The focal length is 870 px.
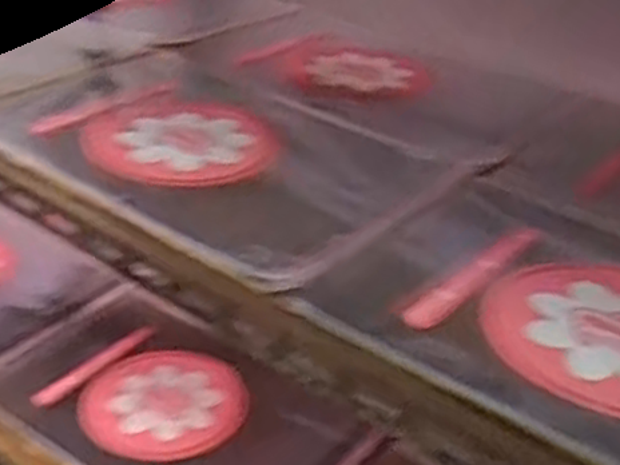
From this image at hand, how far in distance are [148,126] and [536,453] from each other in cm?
47.4

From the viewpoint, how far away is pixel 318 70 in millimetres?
978

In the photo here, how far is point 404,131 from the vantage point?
820mm

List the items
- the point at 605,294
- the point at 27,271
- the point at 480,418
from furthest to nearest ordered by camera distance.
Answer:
the point at 27,271 > the point at 605,294 > the point at 480,418

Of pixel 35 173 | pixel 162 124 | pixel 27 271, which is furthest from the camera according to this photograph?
pixel 27 271

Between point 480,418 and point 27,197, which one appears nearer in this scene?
point 480,418

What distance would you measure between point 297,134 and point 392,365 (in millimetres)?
351

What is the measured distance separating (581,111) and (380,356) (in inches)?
20.48

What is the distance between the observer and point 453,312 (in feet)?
1.798

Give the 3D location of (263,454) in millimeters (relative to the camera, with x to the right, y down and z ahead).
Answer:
(-59, 284, 1111)

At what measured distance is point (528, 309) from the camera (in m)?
0.562

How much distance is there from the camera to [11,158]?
0.709m

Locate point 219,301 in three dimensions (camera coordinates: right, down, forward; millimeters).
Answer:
(-62, 47, 595)

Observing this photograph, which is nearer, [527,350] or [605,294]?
[527,350]

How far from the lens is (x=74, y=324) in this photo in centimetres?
105.9

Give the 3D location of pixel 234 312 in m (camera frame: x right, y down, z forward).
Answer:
(-0.051, 0.053, 0.586)

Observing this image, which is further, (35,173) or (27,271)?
(27,271)

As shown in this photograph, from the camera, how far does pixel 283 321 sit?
21.76 inches

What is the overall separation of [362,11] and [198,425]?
759mm

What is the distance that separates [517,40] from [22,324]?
86.6 centimetres

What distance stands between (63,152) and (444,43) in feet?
2.499

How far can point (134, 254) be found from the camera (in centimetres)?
63.9

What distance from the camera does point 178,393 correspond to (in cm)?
95.7
